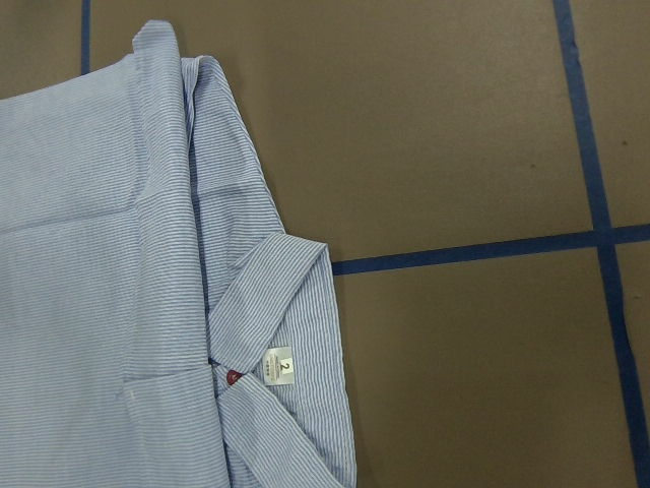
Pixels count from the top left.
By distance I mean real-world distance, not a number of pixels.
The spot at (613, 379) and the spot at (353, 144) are 223 mm apart.
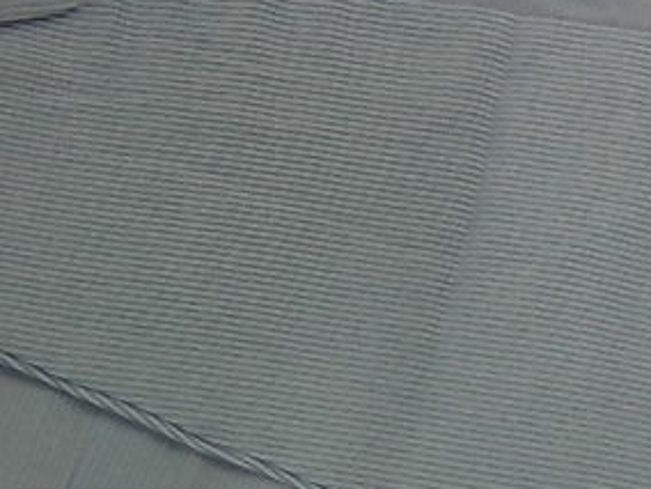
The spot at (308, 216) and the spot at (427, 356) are 63 mm apart.
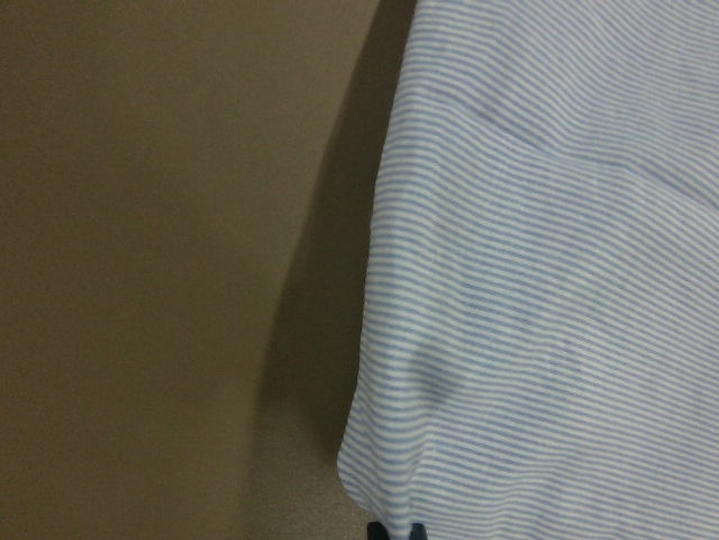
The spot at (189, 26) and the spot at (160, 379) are 109 mm apart.
